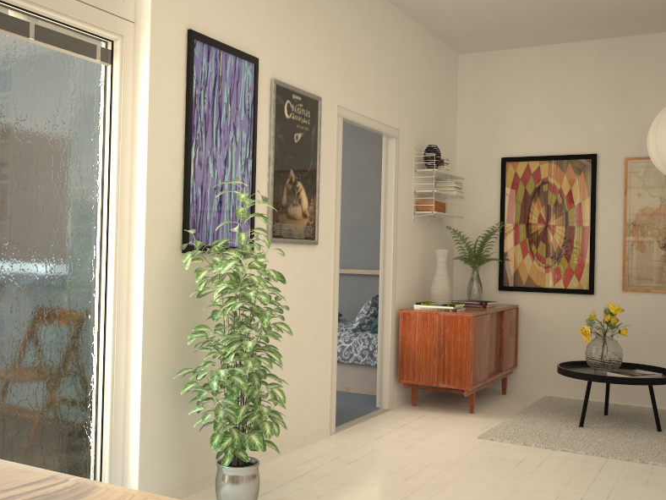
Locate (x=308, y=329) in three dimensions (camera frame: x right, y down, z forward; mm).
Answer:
(-145, 461, 4352)

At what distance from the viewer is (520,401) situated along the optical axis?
587 cm

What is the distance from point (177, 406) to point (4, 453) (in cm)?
82

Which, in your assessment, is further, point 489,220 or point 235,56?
point 489,220

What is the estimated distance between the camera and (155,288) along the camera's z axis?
3194mm

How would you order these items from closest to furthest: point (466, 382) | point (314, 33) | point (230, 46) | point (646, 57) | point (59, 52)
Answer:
point (59, 52), point (230, 46), point (314, 33), point (466, 382), point (646, 57)

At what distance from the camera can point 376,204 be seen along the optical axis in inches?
274

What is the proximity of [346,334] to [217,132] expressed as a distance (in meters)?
2.96

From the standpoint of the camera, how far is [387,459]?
4.10 m

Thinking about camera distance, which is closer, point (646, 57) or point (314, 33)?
point (314, 33)

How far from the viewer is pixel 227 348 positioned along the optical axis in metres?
3.02

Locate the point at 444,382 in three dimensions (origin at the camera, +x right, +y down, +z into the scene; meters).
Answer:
(0.79, 0.93, 5.27)

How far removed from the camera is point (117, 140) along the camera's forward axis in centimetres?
310

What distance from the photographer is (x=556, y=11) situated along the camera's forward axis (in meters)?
5.39

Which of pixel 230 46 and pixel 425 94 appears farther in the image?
pixel 425 94

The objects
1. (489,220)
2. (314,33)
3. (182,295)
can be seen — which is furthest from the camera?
(489,220)

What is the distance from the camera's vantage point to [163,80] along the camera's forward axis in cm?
322

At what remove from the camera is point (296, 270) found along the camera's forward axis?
13.9 feet

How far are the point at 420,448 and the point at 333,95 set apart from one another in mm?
2167

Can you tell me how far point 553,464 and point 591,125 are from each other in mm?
3066

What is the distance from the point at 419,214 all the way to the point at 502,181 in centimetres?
98

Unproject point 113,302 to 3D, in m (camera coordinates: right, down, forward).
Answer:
(-0.91, 0.22, 3.10)

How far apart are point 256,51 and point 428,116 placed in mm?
2458
